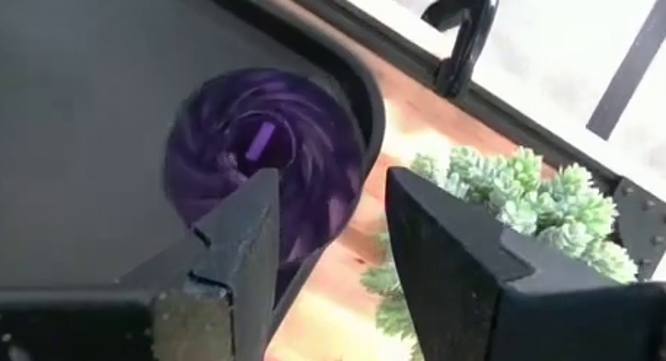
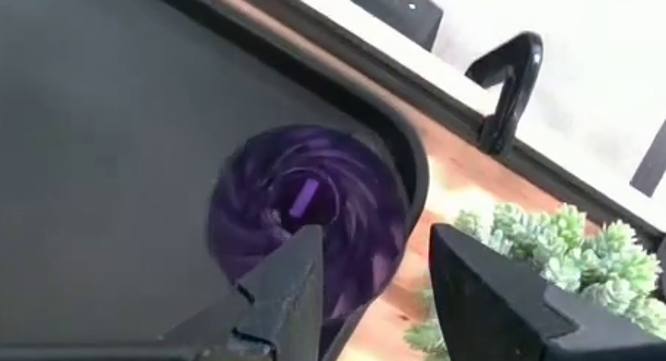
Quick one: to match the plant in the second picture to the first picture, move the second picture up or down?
Up.

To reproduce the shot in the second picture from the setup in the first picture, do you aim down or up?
Up.

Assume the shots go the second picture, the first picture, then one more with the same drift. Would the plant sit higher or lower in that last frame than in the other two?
Higher.

